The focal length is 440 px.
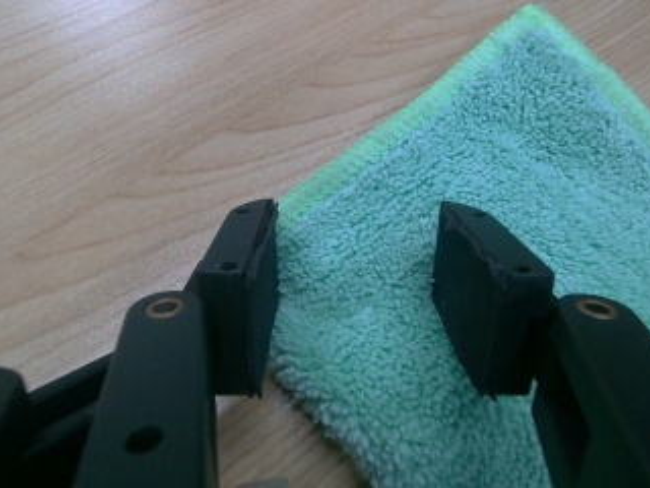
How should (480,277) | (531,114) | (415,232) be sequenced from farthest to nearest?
(531,114), (415,232), (480,277)

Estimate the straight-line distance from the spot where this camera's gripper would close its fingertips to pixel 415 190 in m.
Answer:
0.025

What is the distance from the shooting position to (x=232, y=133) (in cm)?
12.8

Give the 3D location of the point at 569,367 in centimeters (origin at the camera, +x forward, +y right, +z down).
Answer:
(6.2, 3.5, 1.8)

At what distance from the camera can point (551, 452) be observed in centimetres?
6.9

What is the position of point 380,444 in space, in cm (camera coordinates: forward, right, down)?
(8.7, 1.1, 4.0)

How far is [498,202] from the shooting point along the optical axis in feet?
0.378

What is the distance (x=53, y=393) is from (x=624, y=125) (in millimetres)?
155

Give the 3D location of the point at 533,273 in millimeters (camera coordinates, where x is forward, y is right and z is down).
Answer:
(71, 34, 5)

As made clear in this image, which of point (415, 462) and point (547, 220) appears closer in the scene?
point (415, 462)

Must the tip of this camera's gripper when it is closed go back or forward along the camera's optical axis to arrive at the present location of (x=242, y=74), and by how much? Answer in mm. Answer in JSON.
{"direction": "forward", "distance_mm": 24}

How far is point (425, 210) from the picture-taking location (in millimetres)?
111

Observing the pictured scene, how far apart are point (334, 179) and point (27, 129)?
0.088 metres

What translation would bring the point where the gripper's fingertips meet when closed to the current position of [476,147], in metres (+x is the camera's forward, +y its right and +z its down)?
(0.010, 0.032, -0.035)

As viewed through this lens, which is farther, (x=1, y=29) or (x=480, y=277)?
(x=1, y=29)

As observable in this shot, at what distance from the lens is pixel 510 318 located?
72mm

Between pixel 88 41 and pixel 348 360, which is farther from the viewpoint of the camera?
pixel 88 41

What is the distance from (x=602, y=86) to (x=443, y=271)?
0.095 metres

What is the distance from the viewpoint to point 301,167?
0.413 feet

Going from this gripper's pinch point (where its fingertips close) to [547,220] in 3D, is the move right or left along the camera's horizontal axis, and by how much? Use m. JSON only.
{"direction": "right", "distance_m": 0.047}

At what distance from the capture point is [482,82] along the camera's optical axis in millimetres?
135

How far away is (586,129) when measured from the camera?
0.420ft

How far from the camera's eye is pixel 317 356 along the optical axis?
94mm

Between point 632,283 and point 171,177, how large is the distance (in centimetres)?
12.2

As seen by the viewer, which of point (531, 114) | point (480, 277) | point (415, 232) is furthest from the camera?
point (531, 114)

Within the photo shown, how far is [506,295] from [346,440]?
43 mm
